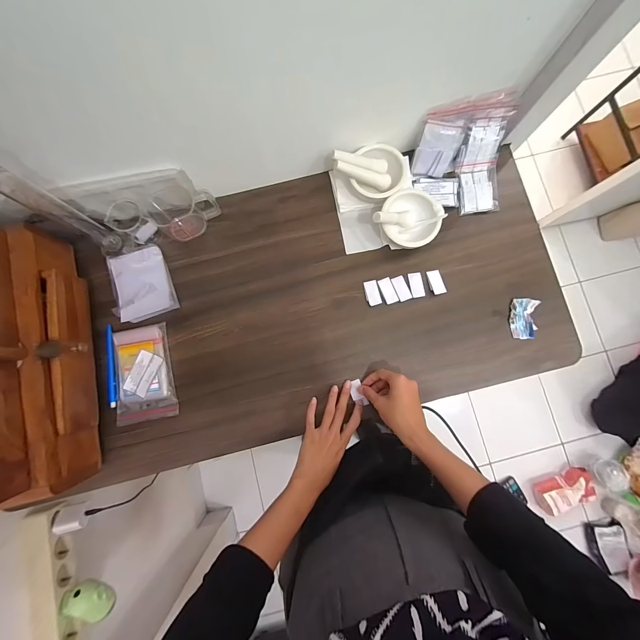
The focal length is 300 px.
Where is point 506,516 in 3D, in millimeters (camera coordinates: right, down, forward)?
(203, 213, 326)

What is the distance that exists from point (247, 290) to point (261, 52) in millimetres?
372

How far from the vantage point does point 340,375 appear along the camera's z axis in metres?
0.52

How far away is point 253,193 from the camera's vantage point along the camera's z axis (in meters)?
0.56

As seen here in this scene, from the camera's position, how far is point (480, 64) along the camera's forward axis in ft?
1.40

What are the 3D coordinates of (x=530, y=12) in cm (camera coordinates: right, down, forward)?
(25.5, -37.2, 36.3)

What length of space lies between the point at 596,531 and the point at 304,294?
1.57 meters

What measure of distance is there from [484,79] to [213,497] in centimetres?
147.4

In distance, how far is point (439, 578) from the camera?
0.32 meters

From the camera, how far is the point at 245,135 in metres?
0.53

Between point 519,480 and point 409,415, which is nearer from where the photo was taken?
point 409,415

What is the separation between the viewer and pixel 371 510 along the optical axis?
424mm

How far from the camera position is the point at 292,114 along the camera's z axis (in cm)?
51.0

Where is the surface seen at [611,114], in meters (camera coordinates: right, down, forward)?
(1.145, -0.807, 1.180)

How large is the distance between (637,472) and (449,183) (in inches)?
57.81

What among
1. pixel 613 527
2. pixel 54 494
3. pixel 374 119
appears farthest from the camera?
pixel 613 527

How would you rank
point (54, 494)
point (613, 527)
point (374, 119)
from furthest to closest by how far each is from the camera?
point (613, 527) → point (374, 119) → point (54, 494)

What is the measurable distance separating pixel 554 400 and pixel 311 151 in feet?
4.52

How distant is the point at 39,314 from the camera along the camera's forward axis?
423 mm

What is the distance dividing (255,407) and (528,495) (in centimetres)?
128.5

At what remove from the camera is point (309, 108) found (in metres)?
0.50

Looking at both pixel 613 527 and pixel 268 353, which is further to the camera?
pixel 613 527

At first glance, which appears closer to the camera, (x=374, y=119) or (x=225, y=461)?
(x=374, y=119)
